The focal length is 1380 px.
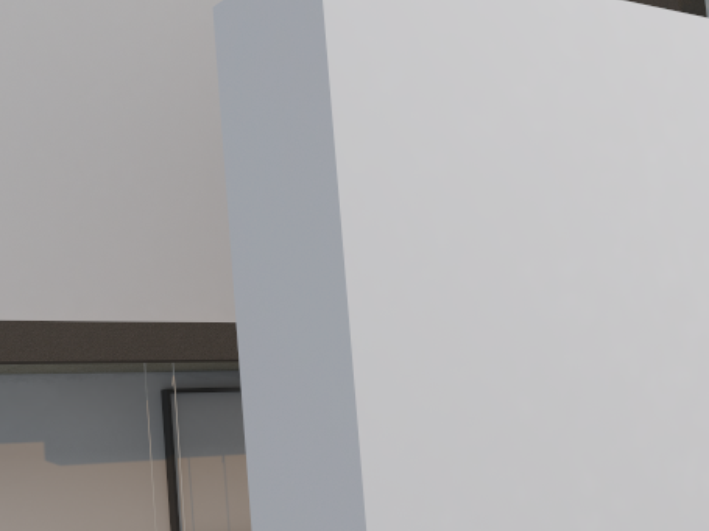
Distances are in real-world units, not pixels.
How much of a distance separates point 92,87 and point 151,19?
2.92 feet

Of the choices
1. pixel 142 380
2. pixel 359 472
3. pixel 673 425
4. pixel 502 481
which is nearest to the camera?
pixel 359 472

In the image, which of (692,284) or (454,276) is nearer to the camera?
(454,276)

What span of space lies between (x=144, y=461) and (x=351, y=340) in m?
8.29

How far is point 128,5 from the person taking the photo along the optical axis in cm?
1178

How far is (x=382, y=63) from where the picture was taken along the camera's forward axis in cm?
325

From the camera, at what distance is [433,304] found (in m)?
3.21

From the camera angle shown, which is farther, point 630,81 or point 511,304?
point 630,81

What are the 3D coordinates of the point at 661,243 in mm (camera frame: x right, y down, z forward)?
(827, -58, 3712)

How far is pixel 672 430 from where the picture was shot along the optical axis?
11.8ft

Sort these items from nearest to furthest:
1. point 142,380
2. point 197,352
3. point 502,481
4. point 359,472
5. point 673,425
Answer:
point 359,472
point 502,481
point 673,425
point 197,352
point 142,380

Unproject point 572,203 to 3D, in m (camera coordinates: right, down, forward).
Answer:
(0.56, -0.16, 3.54)

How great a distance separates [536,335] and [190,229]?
28.0ft

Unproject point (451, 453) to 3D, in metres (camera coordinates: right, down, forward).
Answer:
(0.22, 0.44, 3.16)

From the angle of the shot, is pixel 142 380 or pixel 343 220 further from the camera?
pixel 142 380

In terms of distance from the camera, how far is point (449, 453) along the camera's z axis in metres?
3.16

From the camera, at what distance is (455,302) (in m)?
3.25

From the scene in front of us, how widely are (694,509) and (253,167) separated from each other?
1.46 meters

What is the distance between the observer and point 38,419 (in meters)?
10.6

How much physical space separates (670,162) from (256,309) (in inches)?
48.9

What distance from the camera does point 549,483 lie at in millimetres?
3319

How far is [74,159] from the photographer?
1120 cm

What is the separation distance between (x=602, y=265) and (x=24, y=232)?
796 cm
